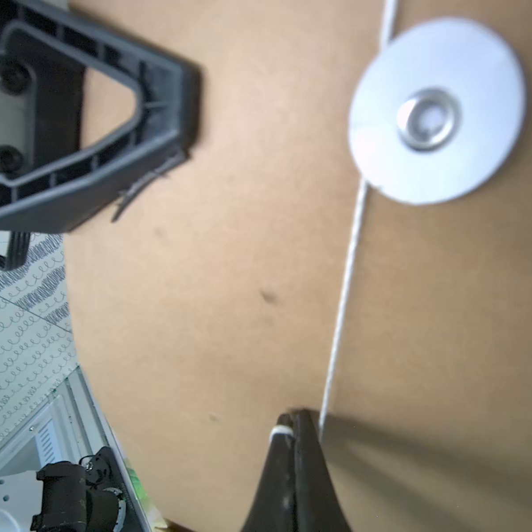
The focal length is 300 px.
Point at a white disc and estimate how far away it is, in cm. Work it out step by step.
Position in the image: (436, 111)
Edge pixels: (365, 72), (509, 151)
Span in pixels = sqrt((509 - 365)**2 + (151 - 72)**2) = 164 px
Actual span ~ 2.4 cm
Distance from the camera = focal length * actual span / span in pixels = 300 * 2.4 / 164 = 4.4 cm
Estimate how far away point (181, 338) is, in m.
0.094
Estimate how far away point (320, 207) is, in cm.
6.1
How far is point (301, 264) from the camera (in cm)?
6.7
